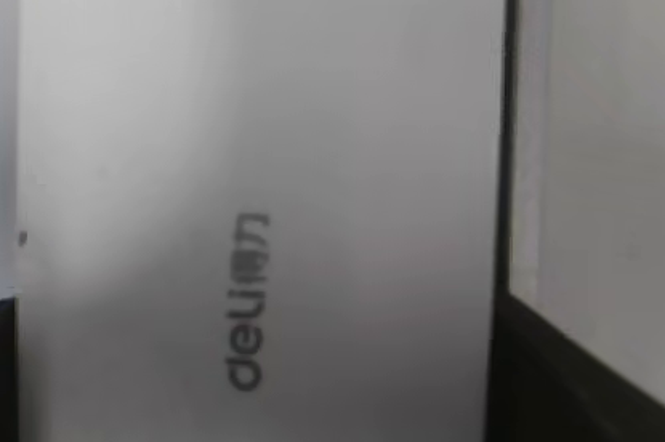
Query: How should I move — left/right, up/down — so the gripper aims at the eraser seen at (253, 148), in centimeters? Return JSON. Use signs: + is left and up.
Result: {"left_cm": -0.1, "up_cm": 3.7}
